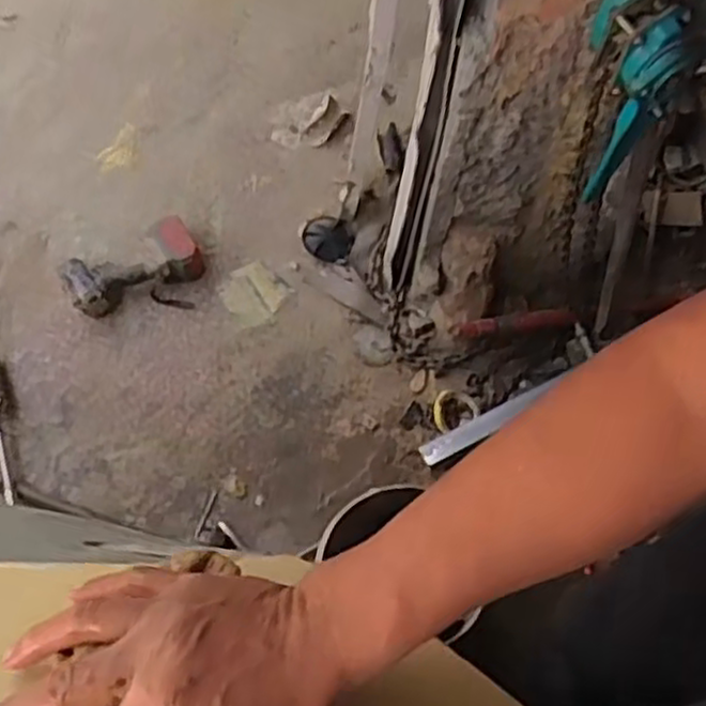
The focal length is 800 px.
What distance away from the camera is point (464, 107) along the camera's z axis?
1.20m

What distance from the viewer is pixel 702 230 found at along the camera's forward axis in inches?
68.85

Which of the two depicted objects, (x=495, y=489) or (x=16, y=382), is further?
(x=16, y=382)

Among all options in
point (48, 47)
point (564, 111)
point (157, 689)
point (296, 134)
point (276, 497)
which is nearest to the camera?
point (157, 689)

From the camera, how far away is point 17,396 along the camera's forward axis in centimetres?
156.2

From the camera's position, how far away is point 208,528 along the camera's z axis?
144.8 cm

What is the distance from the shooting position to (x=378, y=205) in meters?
1.77

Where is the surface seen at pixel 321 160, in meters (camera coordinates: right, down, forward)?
(-0.067, -0.428, 1.825)

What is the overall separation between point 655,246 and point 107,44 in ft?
4.31

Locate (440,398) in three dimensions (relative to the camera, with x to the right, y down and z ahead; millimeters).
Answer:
(170, 88, 1538)

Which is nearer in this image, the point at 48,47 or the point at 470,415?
the point at 470,415

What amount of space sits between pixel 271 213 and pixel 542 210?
67.1 cm

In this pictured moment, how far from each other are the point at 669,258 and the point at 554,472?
1.52m

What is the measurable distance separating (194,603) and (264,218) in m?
1.50

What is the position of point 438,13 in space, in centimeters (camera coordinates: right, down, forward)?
(11.8, -46.2, 110.9)

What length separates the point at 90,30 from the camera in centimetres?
191.7

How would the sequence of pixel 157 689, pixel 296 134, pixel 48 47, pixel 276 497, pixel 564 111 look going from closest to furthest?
1. pixel 157 689
2. pixel 564 111
3. pixel 276 497
4. pixel 296 134
5. pixel 48 47

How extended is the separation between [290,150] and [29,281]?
61.2cm

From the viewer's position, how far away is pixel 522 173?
1.35 meters

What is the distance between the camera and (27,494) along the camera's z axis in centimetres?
143.9

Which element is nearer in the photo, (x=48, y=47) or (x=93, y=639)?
(x=93, y=639)

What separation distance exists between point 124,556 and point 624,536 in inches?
16.99

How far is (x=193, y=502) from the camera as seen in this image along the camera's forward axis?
57.95 inches
